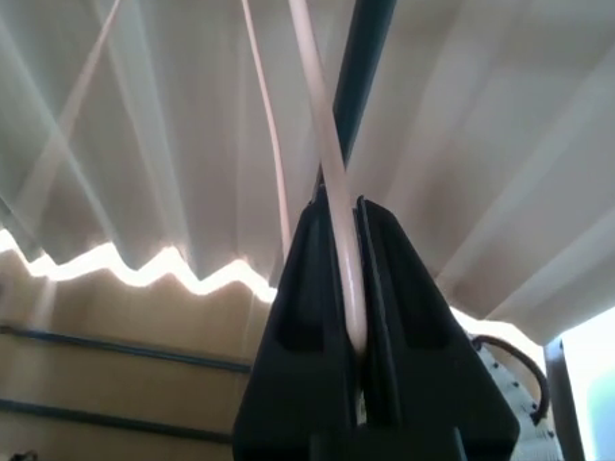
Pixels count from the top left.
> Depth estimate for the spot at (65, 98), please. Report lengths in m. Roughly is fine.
Roughly 0.66 m.
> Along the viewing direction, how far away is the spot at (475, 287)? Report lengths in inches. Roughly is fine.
About 41 in.
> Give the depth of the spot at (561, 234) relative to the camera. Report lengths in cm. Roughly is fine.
Depth: 85 cm.
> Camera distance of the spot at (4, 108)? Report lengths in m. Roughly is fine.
Its depth is about 0.69 m.
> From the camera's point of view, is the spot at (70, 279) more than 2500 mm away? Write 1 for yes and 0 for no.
0
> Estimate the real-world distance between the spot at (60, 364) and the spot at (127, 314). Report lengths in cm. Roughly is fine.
~17 cm
